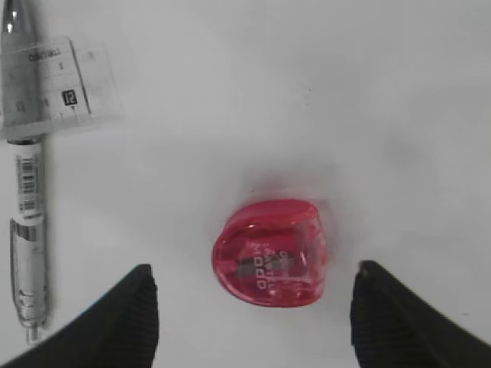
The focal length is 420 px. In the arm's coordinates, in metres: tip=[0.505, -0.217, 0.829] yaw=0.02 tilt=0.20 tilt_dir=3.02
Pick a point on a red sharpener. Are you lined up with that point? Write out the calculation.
Red sharpener: at (271, 251)
Going straight down, the gripper lands at: (265, 233)
Gap right in the picture: about 0.002 m
Gap up in the picture: about -0.007 m
Picture right, in the arm's axes = (cos(yaw), sin(yaw)) = (cos(0.02), sin(0.02)) = (1.000, 0.020)
Picture up, in the arm's axes = (-sin(yaw), cos(yaw)) = (-0.020, 1.000)
Move = gap right * picture right + gap up * picture up = 0.002 * (1.000, 0.020) + (-0.007) * (-0.020, 1.000) = (0.002, -0.007) m
Target = tip + move = (0.505, -0.217) + (0.002, -0.007) = (0.507, -0.224) m
Length of the move = sqrt(0.002^2 + (-0.007)^2) = 0.007 m
Lined up (within 0.02 m)? 0.007 < 0.02, so yes
